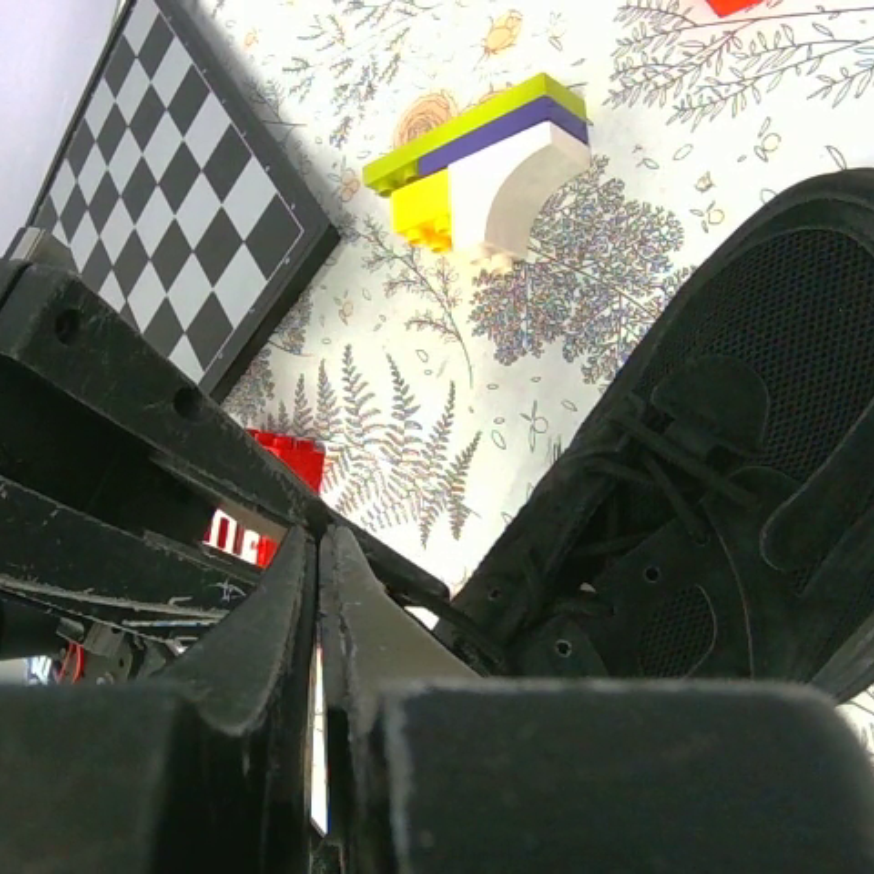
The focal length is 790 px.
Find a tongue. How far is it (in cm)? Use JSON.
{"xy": [711, 396], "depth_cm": 20.7}
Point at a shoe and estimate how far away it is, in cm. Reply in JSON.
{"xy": [752, 523], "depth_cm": 20.0}
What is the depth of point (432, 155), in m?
0.337
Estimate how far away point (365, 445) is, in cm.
39.7
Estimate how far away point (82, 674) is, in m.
0.571
